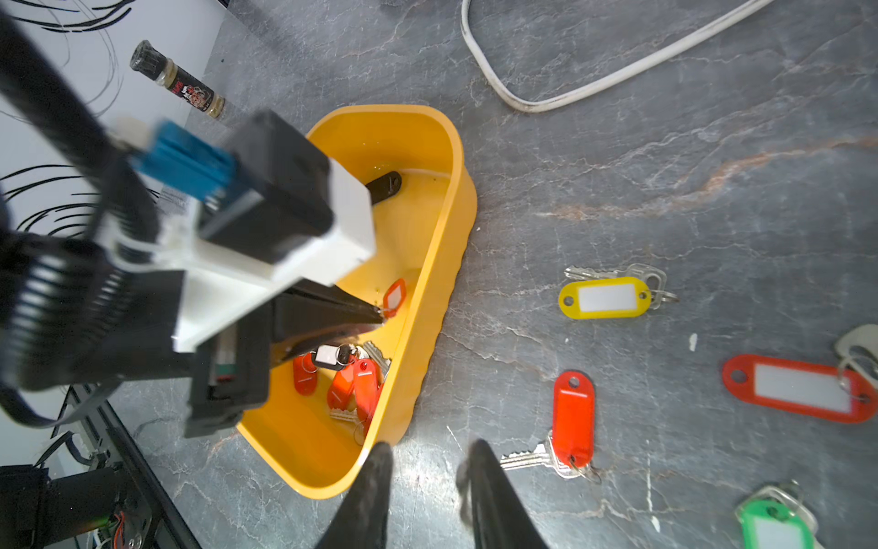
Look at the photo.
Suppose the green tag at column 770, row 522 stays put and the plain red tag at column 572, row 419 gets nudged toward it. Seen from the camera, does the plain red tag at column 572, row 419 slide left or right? right
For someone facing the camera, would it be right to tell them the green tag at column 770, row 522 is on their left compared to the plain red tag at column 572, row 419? yes
